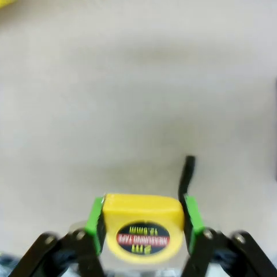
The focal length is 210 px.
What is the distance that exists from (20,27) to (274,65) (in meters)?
0.235

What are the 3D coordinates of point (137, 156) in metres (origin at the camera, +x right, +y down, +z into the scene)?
(-0.001, 0.017, 0.194)

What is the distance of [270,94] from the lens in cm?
16.6

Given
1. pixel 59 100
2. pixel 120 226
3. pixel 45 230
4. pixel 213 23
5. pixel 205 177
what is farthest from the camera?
pixel 45 230

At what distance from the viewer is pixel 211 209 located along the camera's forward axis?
0.214 meters

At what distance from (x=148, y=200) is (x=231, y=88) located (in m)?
0.118

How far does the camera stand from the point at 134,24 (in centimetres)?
15.2

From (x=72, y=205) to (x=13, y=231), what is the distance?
12.7 centimetres

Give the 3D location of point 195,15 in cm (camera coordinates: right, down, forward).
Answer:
(4.6, -10.1, 14.6)

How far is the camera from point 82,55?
0.162 m

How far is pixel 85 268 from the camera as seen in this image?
76 mm

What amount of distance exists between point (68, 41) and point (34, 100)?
0.062m

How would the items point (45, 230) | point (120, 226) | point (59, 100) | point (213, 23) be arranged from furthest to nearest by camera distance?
1. point (45, 230)
2. point (59, 100)
3. point (213, 23)
4. point (120, 226)

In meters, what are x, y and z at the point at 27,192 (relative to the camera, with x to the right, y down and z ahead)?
(-0.130, 0.063, 0.218)

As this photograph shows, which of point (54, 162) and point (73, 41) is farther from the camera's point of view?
point (54, 162)

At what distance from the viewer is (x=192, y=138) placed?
0.610 ft

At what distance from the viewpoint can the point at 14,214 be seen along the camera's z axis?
0.233m

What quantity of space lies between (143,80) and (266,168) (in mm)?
156

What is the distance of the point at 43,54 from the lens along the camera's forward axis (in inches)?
6.39

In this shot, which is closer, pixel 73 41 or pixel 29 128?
pixel 73 41

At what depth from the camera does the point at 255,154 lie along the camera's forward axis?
18.9cm

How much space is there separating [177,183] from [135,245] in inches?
3.58

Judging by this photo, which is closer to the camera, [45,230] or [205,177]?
[205,177]
